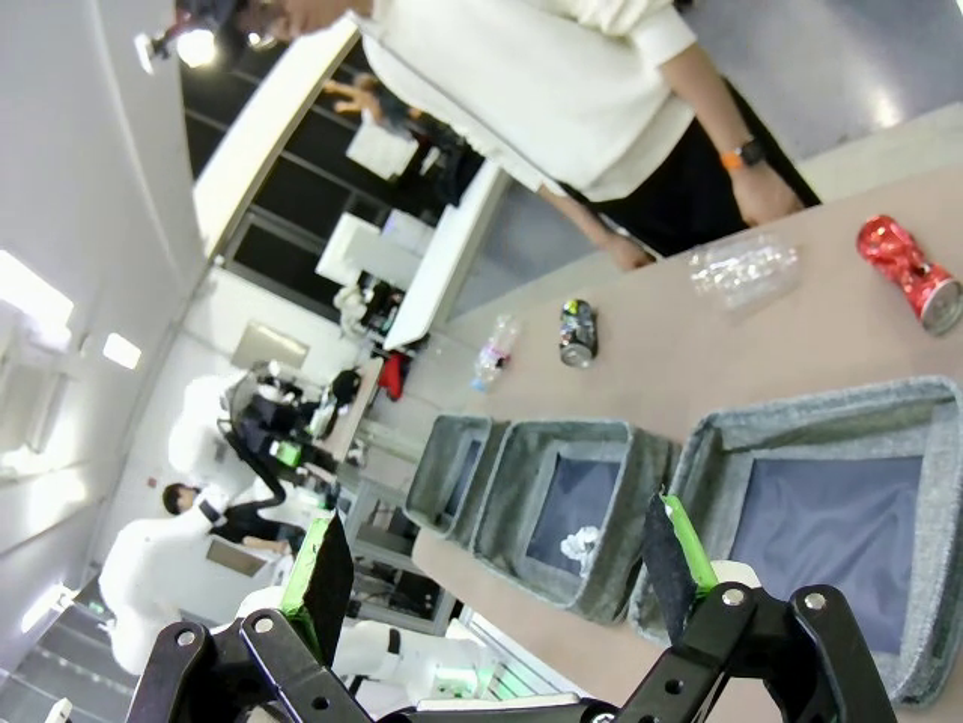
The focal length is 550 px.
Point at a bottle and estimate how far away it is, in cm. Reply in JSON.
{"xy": [497, 353], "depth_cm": 115.4}
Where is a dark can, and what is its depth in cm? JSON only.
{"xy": [580, 338], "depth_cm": 85.7}
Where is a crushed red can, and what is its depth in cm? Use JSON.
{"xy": [935, 294], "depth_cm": 32.2}
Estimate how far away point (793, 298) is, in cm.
53.3
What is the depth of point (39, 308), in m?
2.165
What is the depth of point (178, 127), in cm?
326.0
